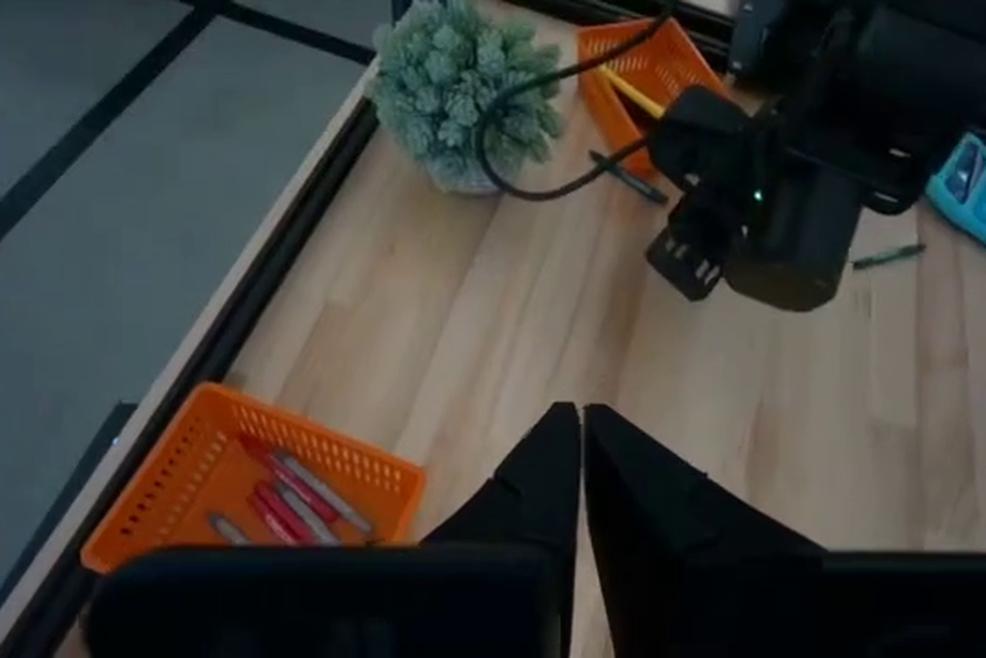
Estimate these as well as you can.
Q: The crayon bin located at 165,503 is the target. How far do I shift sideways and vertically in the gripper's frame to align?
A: Left 23.7 cm / down 16.4 cm
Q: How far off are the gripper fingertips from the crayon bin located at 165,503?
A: Around 35.3 cm
